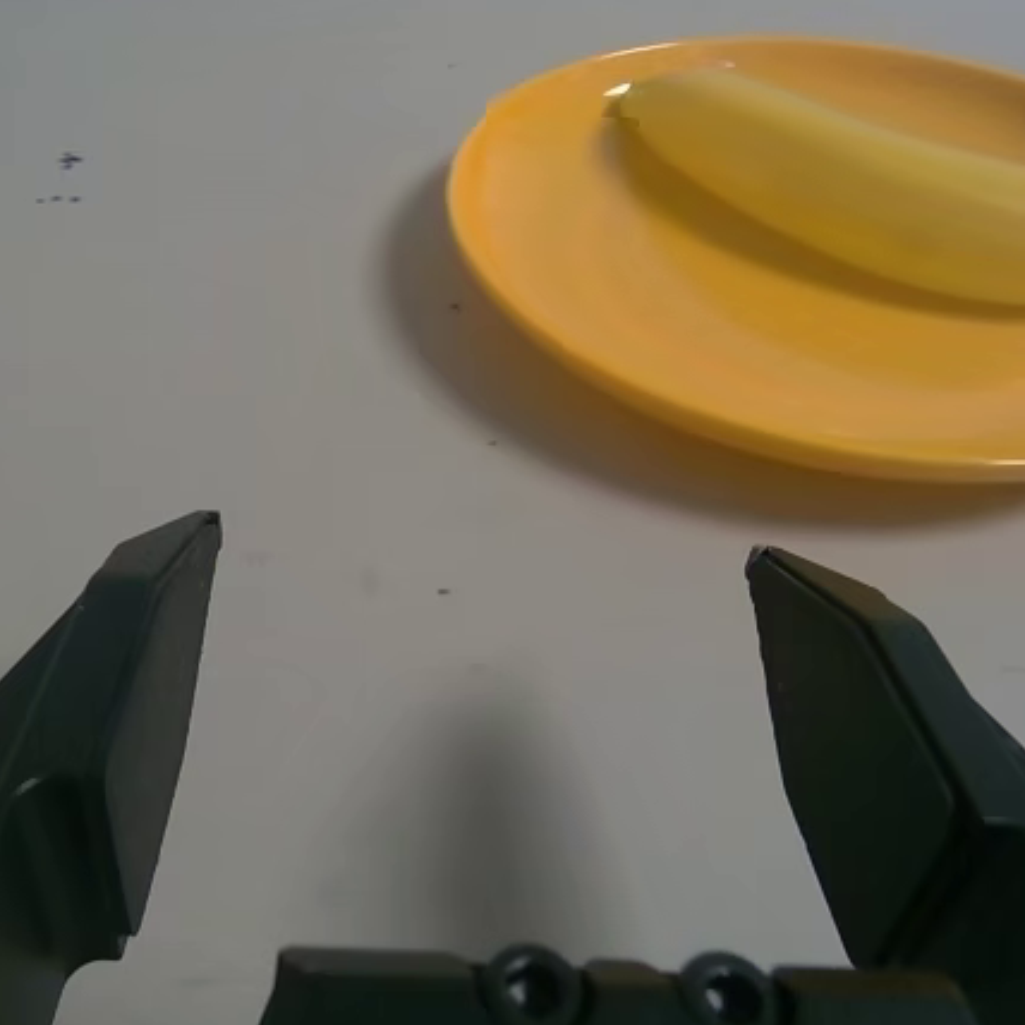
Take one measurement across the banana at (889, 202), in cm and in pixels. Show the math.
True size ~ 3.0 cm
Edges: (870, 271), (908, 137)
Size in pixels = sqrt((908 - 870)**2 + (271 - 137)**2) = 139 px
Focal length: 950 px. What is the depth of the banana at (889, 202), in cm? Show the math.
Distance = focal length * true size / size in pixels = 950 * 3.0 / 139 = 20.5 cm
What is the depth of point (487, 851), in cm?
13.5
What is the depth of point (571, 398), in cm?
20.1
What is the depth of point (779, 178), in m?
0.224
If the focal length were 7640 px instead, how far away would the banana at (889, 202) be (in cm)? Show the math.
Distance = focal length * true size / size in pixels = 7640 * 3.0 / 139 = 164.9 cm
